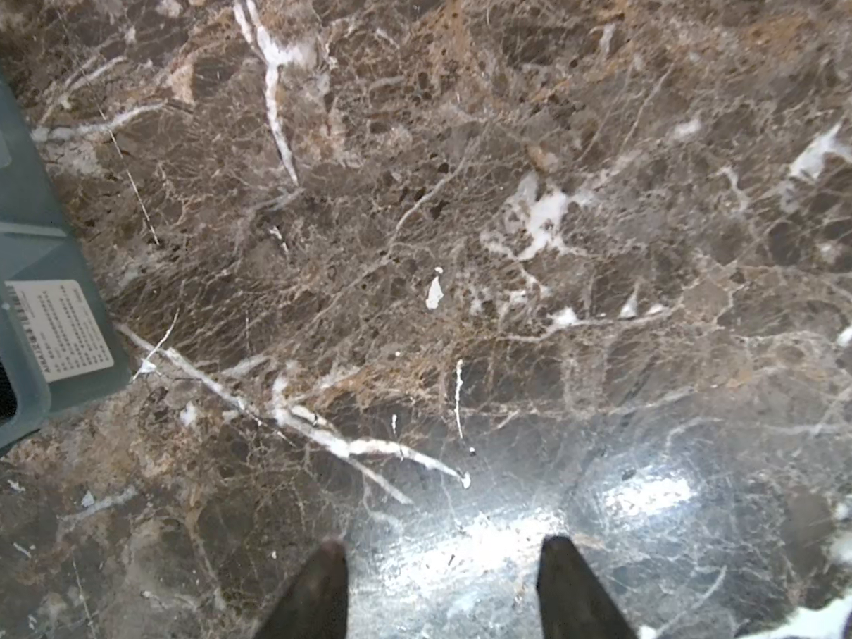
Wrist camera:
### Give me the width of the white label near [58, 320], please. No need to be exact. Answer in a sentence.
The white label near [58, 320] measures 1 inch across.

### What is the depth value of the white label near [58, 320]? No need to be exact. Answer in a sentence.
The white label near [58, 320] sits 7 inches from the camera.

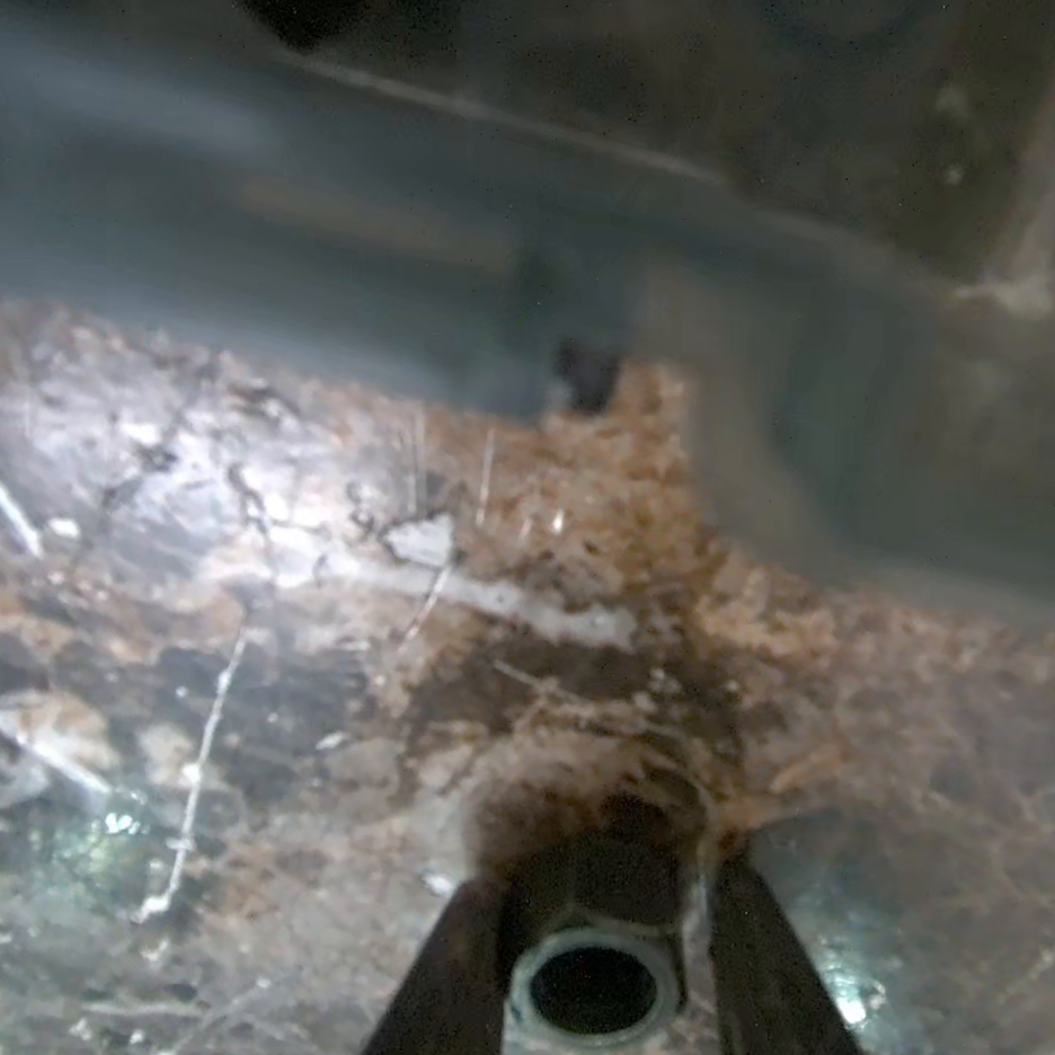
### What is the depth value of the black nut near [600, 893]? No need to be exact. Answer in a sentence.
The black nut near [600, 893] sits 3 inches from the camera.

